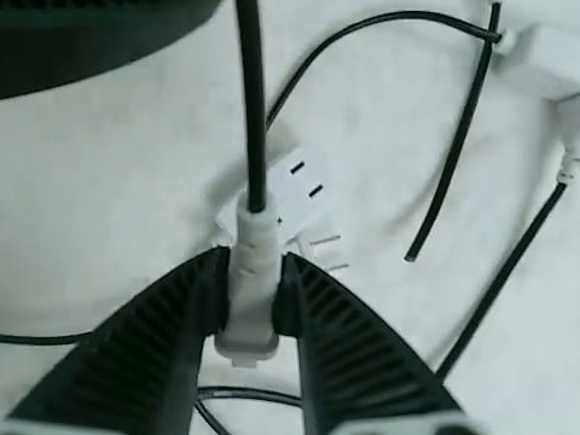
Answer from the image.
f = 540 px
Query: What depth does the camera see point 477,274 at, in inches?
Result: about 9.8 in
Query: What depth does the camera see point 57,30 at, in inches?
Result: about 3.3 in
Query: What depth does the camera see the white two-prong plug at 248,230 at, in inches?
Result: about 4.5 in
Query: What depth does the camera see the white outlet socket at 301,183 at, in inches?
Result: about 8.7 in
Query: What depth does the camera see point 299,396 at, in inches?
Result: about 9.2 in
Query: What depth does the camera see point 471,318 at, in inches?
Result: about 9.7 in
